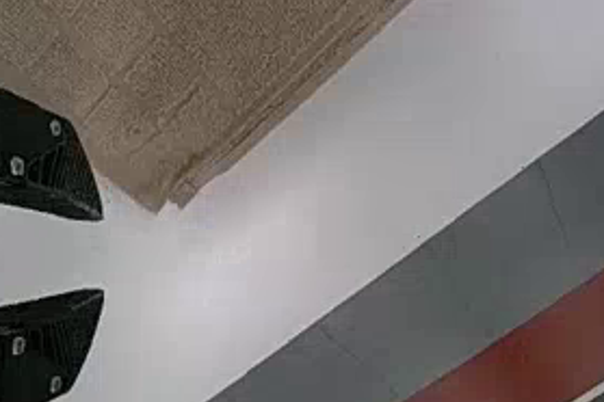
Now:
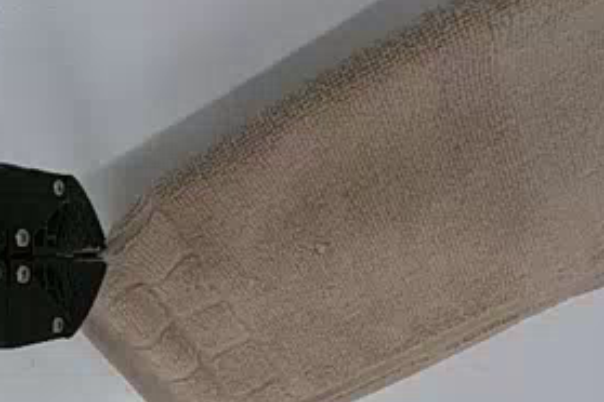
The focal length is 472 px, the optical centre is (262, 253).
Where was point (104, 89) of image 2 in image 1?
out of view
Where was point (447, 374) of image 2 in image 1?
[425, 34]
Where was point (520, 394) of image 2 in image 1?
[506, 49]
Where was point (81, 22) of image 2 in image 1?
out of view
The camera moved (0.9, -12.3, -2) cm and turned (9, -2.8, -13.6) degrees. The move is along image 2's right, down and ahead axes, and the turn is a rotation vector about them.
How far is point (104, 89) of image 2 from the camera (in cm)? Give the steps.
In image 1: out of view, so can't triangulate
Estimated depth ≈ 19.0 cm
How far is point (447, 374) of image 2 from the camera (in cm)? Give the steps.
In image 1: (425, 34)
Lens distortion: small
Corrected for the turn = (425, 34) rotated by (-9, 2.8, 13.6) degrees = (479, 159)
Parallax in y = 159 - 374 = -215 px
Pixels from centre = 159 - 253 = -94 px
Depth = (focal length * move down - pixels from centre * move ahead) / parallax = (472 * (-12.3) - (-94) * (-2)) / (-215) = (-5805.6 - 188) / (-215) = -5993.6 / (-215) = 27.9 cm
